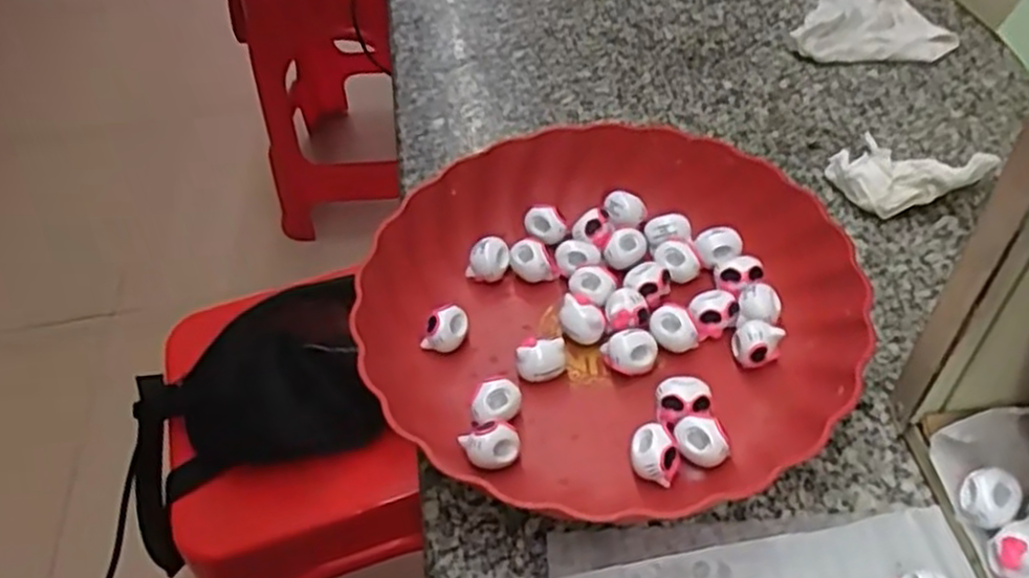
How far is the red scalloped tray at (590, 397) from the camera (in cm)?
41.3
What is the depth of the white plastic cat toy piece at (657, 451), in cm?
36.9
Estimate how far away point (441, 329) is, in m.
0.408
